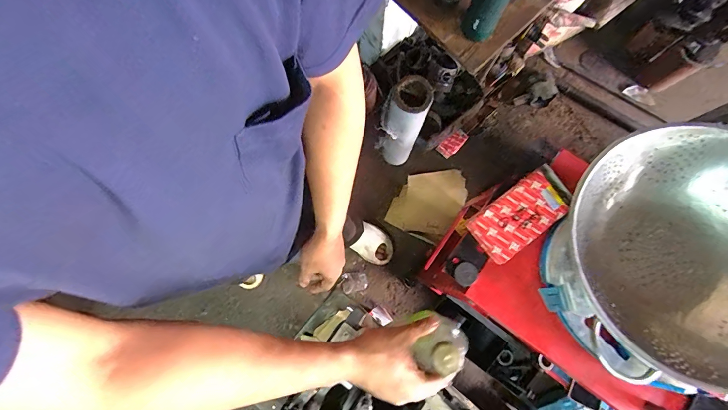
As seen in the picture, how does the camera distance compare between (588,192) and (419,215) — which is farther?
(419,215)

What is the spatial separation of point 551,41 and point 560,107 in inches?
11.35

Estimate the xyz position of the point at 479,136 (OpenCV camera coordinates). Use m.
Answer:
(0.472, -0.281, 1.458)

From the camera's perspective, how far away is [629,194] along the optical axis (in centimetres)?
57.6

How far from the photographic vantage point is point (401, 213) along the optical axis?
138.0 cm

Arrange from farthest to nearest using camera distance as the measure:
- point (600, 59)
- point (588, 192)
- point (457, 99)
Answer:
1. point (600, 59)
2. point (457, 99)
3. point (588, 192)

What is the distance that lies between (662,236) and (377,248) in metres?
0.865

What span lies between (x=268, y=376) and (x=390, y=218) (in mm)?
1074

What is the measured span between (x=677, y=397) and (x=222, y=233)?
75.4 cm

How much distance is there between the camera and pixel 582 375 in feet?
2.000

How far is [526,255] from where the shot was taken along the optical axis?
0.617m

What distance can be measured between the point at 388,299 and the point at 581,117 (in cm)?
108.4

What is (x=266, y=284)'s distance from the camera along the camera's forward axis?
1368mm

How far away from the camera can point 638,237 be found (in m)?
0.583

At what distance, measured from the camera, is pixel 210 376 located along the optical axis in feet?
1.041

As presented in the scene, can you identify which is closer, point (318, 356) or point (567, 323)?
point (318, 356)

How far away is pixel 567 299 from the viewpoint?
58.0 cm

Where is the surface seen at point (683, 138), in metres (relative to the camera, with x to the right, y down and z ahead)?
(0.470, -0.098, 0.524)

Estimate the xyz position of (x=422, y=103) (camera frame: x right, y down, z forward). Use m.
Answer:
(0.152, -0.261, 0.919)

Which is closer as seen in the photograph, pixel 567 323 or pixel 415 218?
pixel 567 323

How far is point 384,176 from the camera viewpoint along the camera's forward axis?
4.836 feet

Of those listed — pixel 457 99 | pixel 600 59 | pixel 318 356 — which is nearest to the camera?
pixel 318 356

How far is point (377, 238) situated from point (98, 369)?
107.4cm
